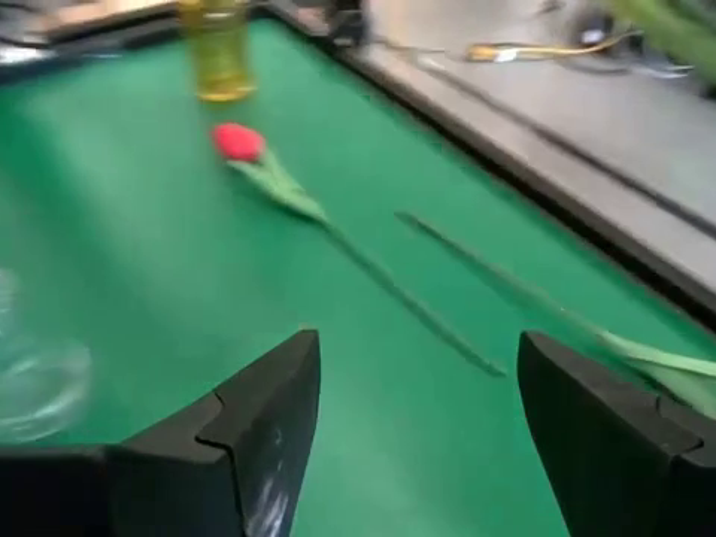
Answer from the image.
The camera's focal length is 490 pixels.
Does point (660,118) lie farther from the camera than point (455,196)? yep
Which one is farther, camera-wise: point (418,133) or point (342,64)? point (342,64)
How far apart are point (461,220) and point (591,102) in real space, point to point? approx. 208.7 cm
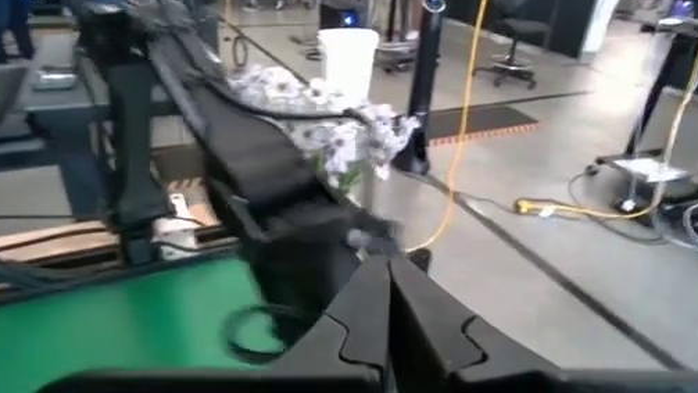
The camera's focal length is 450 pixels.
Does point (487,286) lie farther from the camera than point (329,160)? yep
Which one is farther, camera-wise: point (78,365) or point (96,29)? point (78,365)
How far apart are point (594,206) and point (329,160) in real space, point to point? approx. 262.1 cm
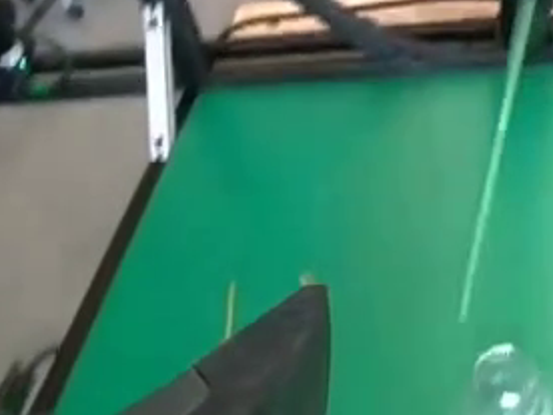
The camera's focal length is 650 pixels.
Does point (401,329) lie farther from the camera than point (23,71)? nope
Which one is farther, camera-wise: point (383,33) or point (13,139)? point (13,139)
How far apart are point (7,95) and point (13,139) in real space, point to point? approx. 177.2 cm
